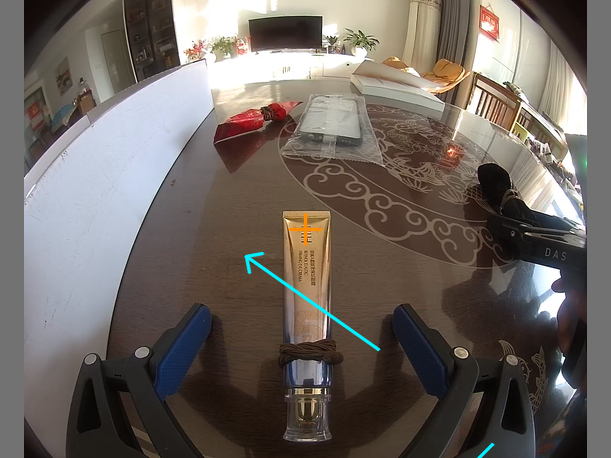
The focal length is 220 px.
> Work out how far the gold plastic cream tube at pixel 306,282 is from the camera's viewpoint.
11.5 centimetres
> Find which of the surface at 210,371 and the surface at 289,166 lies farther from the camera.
the surface at 289,166
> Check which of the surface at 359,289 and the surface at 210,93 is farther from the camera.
the surface at 210,93
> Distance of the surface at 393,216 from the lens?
16.0 centimetres
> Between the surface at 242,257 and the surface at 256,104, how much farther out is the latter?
17.6 centimetres
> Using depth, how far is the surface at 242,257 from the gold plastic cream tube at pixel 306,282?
5.0 centimetres
